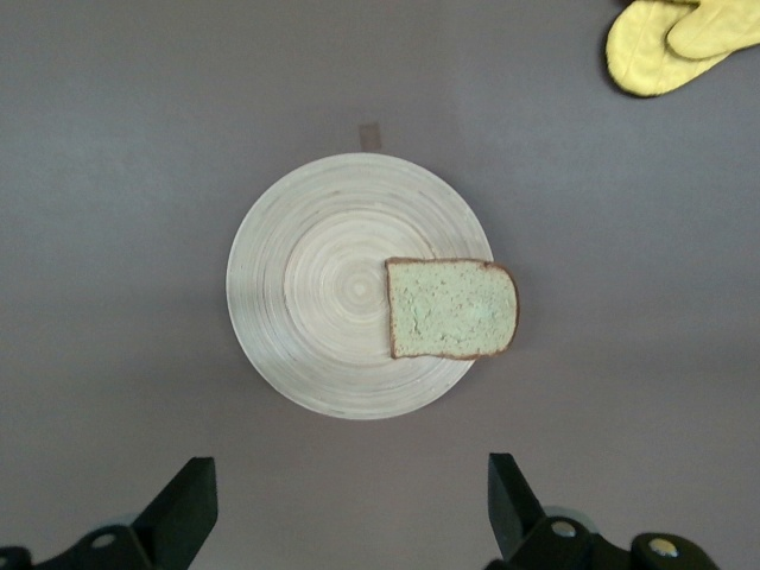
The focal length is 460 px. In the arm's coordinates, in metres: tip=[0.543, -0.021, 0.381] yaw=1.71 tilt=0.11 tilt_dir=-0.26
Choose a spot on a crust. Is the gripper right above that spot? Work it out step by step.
Crust: pixel (392, 260)
Where the gripper would land: (388, 285)
Offset right in the picture ≈ 0.005 m
Offset up in the picture ≈ 0.027 m
Picture right, in the arm's axes = (cos(yaw), sin(yaw)) = (cos(1.71), sin(1.71)) = (-0.139, 0.990)
Picture up, in the arm's axes = (-sin(yaw), cos(yaw)) = (-0.990, -0.139)
Move = offset right × picture right + offset up × picture up = 0.005 × (-0.139, 0.990) + 0.027 × (-0.990, -0.139) = (-0.027, 0.001) m
New position = tip + move = (0.543, -0.021) + (-0.027, 0.001) = (0.516, -0.020) m
Length of the move = √((-0.027)² + 0.001²) = 0.027 m
Lined up (within 0.02 m)? 0.027 ≥ 0.02, so no
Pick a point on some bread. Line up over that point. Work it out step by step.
Bread: pixel (453, 305)
Where the gripper would land: (388, 285)
Offset right in the picture ≈ 0.070 m
Offset up in the picture ≈ -0.019 m
Picture right, in the arm's axes = (cos(yaw), sin(yaw)) = (cos(1.71), sin(1.71)) = (-0.139, 0.990)
Picture up, in the arm's axes = (-sin(yaw), cos(yaw)) = (-0.990, -0.139)
Move = offset right × picture right + offset up × picture up = 0.070 × (-0.139, 0.990) + (-0.019) × (-0.990, -0.139) = (0.009, 0.072) m
New position = tip + move = (0.543, -0.021) + (0.009, 0.072) = (0.552, 0.051) m
Length of the move = √(0.009² + 0.072²) = 0.073 m
Lined up already (within 0.02 m)? 0.073 ≥ 0.02, so no
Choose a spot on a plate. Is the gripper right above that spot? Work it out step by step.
Plate: pixel (315, 240)
Where the gripper would land: (388, 285)
Offset right in the picture ≈ -0.084 m
Offset up in the picture ≈ 0.050 m
Picture right, in the arm's axes = (cos(yaw), sin(yaw)) = (cos(1.71), sin(1.71)) = (-0.139, 0.990)
Picture up, in the arm's axes = (-sin(yaw), cos(yaw)) = (-0.990, -0.139)
Move = offset right × picture right + offset up × picture up = -0.084 × (-0.139, 0.990) + 0.050 × (-0.990, -0.139) = (-0.038, -0.090) m
New position = tip + move = (0.543, -0.021) + (-0.038, -0.090) = (0.505, -0.111) m
Length of the move = √((-0.038)² + (-0.090)²) = 0.098 m
Lined up (within 0.02 m)? 0.098 ≥ 0.02, so no
